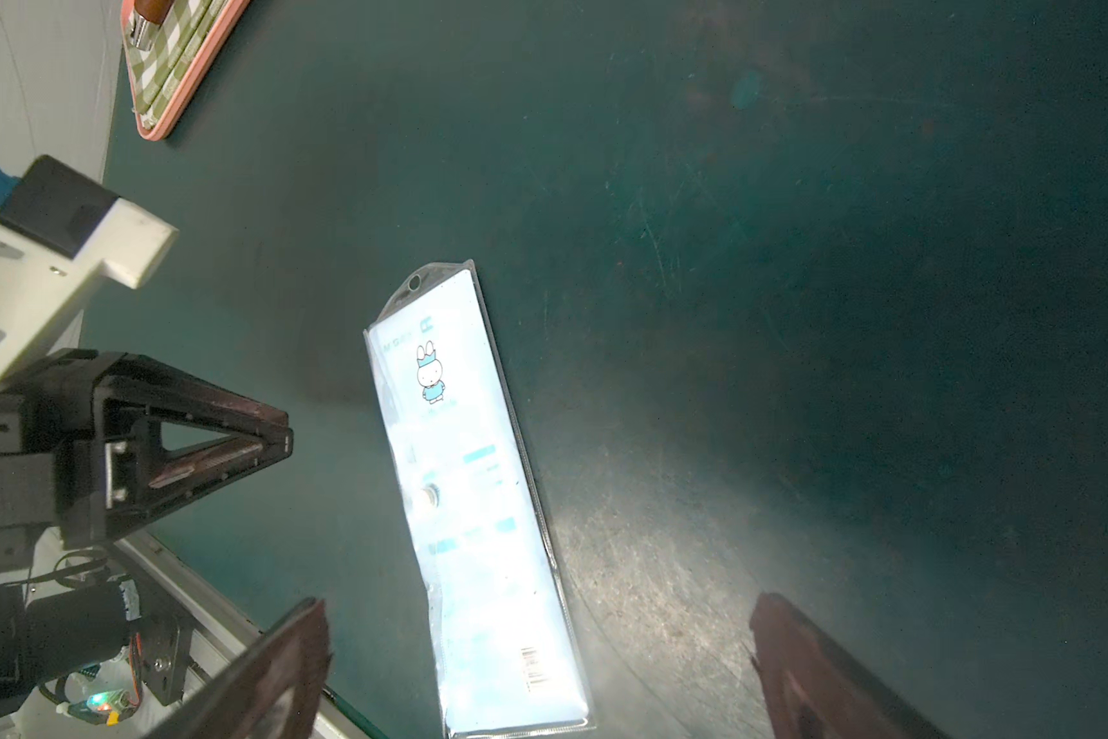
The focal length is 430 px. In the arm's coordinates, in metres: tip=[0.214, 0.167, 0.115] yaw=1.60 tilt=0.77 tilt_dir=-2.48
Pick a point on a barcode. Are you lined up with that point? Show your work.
Barcode: at (532, 664)
Going straight down, the gripper lands at: (657, 534)
Gap right in the image ~ -0.063 m
Gap up in the image ~ -0.064 m
Image right, in the arm's axes = (cos(yaw), sin(yaw)) = (cos(1.60), sin(1.60)) = (-0.029, 1.000)
Image up, in the arm's axes = (-sin(yaw), cos(yaw)) = (-1.000, -0.029)
Move = gap right * image right + gap up * image up = -0.063 * (-0.029, 1.000) + (-0.064) * (-1.000, -0.029) = (0.066, -0.061) m
Target = tip + move = (0.214, 0.167) + (0.066, -0.061) = (0.280, 0.106) m
Length of the move = sqrt(0.066**2 + (-0.061)**2) = 0.090 m
Lined up (within 0.02 m)? 0.090 >= 0.02, so no
